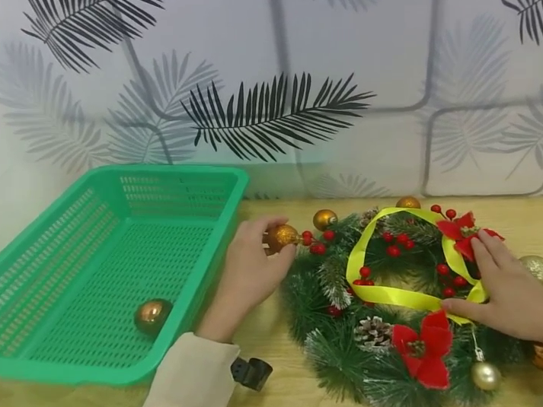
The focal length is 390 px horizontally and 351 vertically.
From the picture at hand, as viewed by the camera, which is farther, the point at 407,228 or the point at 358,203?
the point at 358,203

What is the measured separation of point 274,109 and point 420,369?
0.396 metres

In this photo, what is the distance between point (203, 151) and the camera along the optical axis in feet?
2.042

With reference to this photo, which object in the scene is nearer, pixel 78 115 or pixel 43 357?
pixel 43 357

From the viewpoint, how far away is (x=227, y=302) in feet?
1.258

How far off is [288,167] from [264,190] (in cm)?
9.7

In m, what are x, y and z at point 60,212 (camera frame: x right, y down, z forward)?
(-0.293, 0.012, 0.606)

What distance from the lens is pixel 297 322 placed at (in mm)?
471

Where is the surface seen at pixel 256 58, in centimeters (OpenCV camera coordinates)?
(-1.9, -21.0, 50.9)

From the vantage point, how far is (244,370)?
0.379 m

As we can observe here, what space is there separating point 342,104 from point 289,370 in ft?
1.227

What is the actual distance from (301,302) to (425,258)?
0.182m

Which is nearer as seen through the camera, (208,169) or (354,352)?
(354,352)

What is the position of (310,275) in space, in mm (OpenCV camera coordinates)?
(48, 96, 482)

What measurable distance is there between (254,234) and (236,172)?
0.203 m

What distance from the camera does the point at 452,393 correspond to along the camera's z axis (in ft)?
1.233

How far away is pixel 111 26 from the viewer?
510 mm

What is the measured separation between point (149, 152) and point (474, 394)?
1.834 ft

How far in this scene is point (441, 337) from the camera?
1.241ft

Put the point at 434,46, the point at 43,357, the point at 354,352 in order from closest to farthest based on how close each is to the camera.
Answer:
1. the point at 354,352
2. the point at 434,46
3. the point at 43,357

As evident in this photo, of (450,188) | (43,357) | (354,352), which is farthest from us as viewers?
(450,188)

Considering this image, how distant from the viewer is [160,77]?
21.77 inches

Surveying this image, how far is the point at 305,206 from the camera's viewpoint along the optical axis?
0.679 meters
